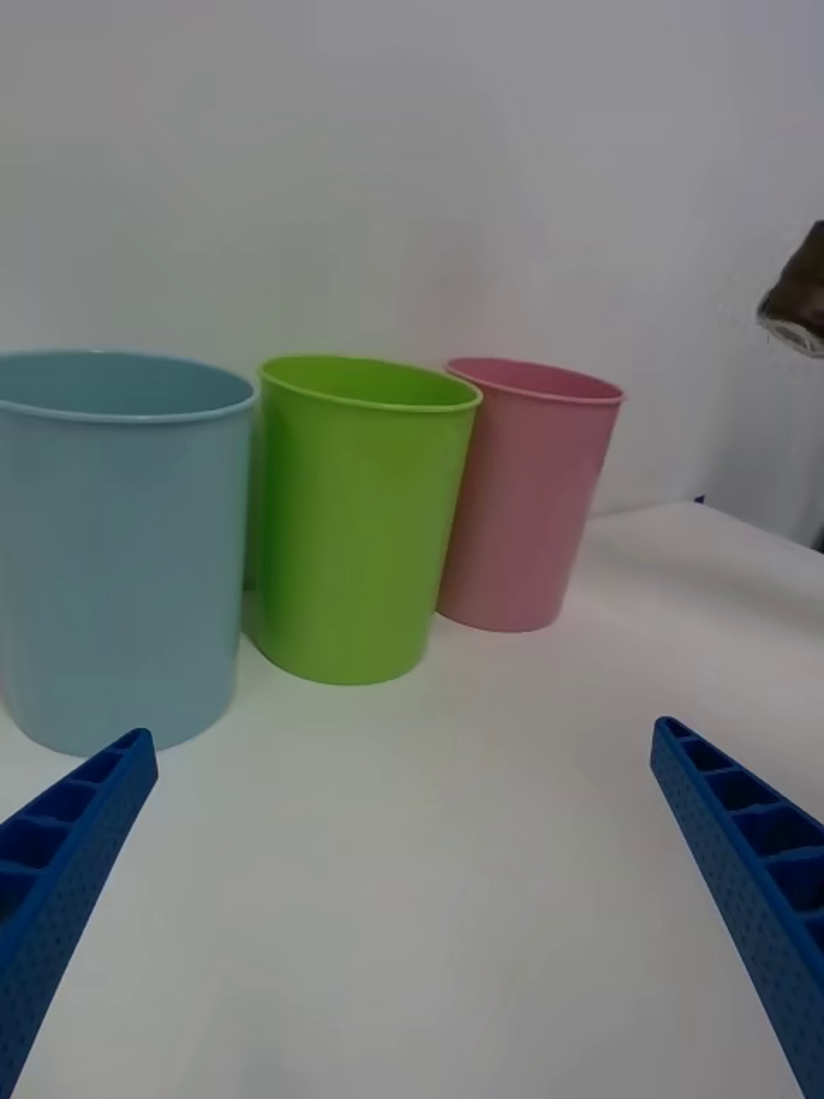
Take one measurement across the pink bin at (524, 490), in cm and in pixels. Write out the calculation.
Real size ≈ 26.4 cm
Opposite edges: (525, 631), (535, 365)
Size in pixels = √((535 - 525)² + (631 - 365)²) = 266 px
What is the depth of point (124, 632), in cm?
38.2
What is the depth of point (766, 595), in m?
0.77
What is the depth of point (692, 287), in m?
0.87
